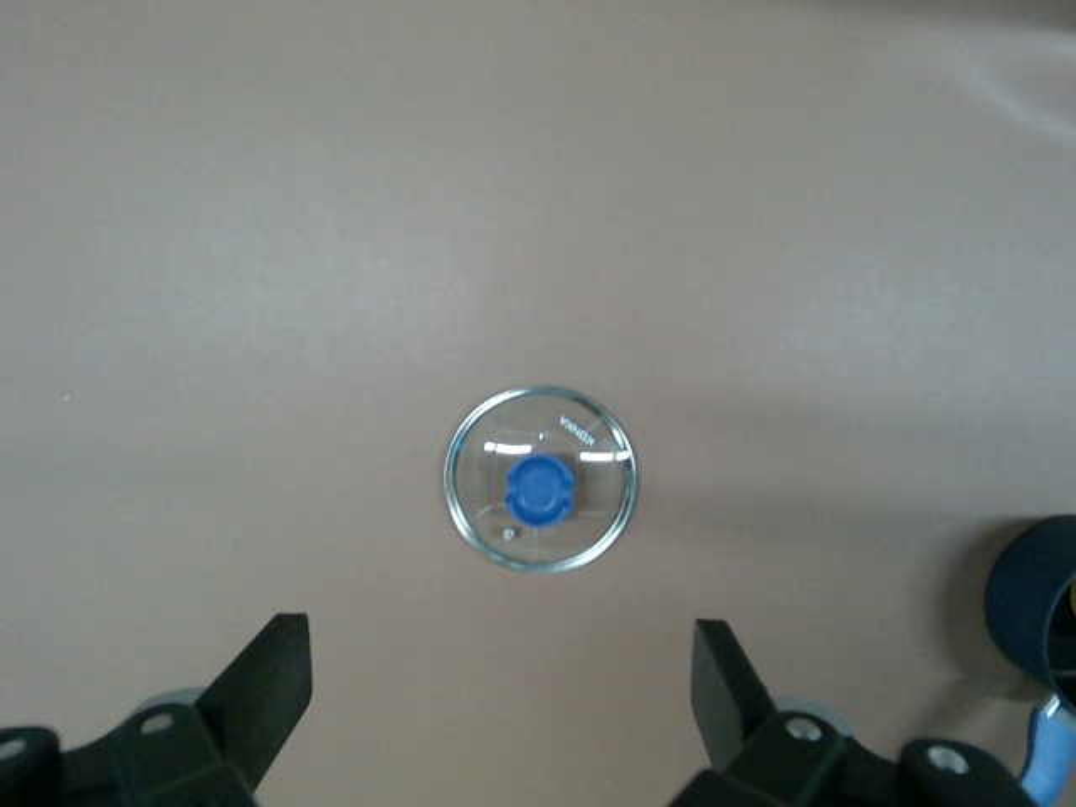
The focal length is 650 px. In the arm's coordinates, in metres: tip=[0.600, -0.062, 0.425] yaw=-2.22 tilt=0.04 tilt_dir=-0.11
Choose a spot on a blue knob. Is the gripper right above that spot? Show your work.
Blue knob: at (540, 495)
Going straight down, the gripper lands at: (540, 459)
Gap right in the image ≈ 0.000 m
Gap up in the image ≈ -0.029 m
Image right, in the arm's axes = (cos(yaw), sin(yaw)) = (cos(-2.22), sin(-2.22)) = (-0.605, -0.797)
Image up, in the arm's axes = (-sin(yaw), cos(yaw)) = (0.797, -0.605)
Move = gap right · image right + gap up · image up = 0.000 · (-0.605, -0.797) + (-0.029) · (0.797, -0.605) = (-0.023, 0.018) m
Goal = tip + move = (0.600, -0.062) + (-0.023, 0.018) = (0.577, -0.044) m
Distance to move = √((-0.023)² + 0.018²) = 0.029 m
Lined up (within 0.02 m)? 0.029 ≥ 0.02, so no
